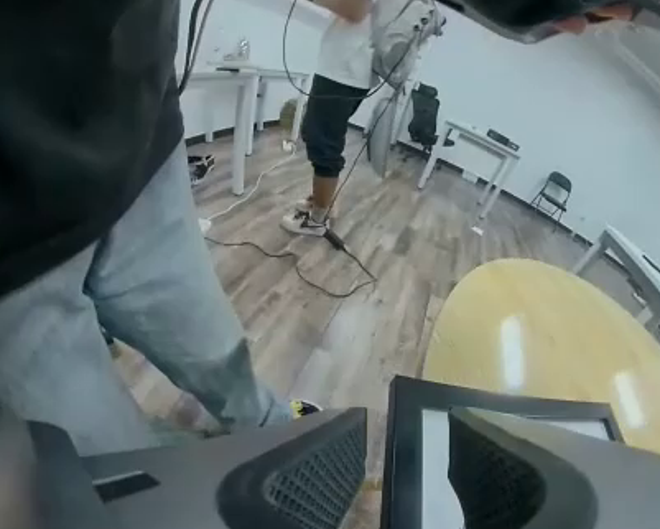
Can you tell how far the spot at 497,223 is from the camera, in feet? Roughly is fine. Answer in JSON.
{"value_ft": 8}
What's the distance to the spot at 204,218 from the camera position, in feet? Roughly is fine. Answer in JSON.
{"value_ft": 5}
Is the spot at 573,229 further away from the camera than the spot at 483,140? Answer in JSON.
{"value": true}
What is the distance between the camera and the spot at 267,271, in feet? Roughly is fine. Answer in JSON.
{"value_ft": 4}
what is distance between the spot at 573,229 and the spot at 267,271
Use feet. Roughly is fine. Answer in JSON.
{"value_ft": 16}
